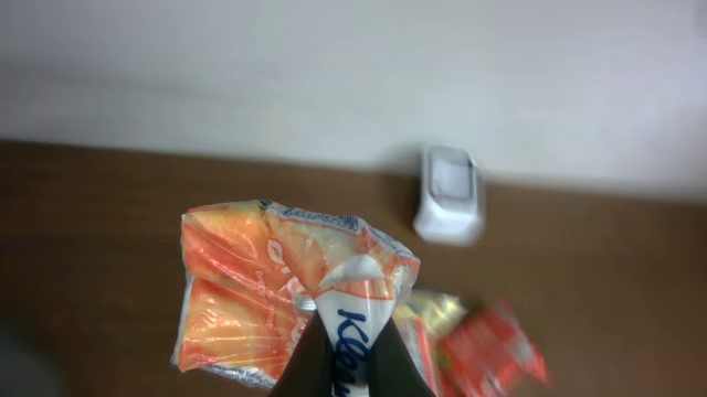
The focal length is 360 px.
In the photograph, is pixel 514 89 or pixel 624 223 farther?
pixel 624 223

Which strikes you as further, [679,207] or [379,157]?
[679,207]

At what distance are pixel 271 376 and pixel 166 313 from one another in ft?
1.276

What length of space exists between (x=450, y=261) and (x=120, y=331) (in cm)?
45.0

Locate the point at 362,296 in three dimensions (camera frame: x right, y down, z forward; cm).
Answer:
(0.2, 2.1, 8.0)

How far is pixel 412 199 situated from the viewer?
2.025 ft

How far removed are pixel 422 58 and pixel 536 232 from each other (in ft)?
1.226

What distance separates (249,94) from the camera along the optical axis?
0.498 metres

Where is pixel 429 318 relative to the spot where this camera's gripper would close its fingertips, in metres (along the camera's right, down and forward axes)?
(0.090, 0.109, 0.333)

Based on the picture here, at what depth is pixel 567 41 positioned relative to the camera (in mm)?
454

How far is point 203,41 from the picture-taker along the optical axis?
0.431 meters

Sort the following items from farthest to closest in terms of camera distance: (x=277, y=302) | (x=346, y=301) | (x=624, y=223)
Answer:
(x=624, y=223) → (x=277, y=302) → (x=346, y=301)

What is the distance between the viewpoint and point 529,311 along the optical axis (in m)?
0.538

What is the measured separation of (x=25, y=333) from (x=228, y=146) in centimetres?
33.8

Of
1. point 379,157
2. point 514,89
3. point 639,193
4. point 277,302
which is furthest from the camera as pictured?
point 639,193

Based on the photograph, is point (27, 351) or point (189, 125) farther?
point (189, 125)

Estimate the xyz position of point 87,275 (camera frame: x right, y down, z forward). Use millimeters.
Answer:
(-333, 94, 442)

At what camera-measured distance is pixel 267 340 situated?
11.4 cm

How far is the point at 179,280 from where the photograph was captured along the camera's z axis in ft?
1.514

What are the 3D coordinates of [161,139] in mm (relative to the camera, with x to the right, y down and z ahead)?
(-299, -93, 552)

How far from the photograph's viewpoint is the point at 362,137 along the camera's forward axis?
580 millimetres

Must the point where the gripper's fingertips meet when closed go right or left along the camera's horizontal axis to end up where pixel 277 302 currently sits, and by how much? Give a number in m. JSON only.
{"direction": "left", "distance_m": 0.023}

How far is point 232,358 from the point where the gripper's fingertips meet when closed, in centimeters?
4.5

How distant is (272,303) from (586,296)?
2.047ft

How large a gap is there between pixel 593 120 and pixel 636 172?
0.742 ft

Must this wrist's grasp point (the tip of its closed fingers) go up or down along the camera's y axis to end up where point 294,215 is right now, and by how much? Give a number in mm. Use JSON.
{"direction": "up", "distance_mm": 29}

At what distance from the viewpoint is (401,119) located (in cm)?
55.3
